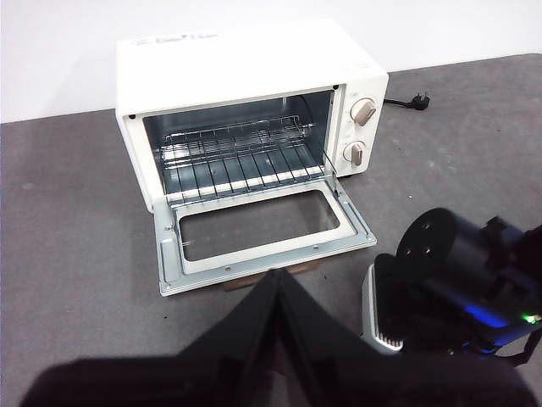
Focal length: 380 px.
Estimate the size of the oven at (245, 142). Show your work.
True span ≈ 35.3 cm
Opposite edges: (135, 170), (380, 110)
Span in pixels = √((380 − 135)² + (170 − 110)²) = 252 px
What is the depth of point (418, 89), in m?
0.90
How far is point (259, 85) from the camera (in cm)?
49.8
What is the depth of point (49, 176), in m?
0.68
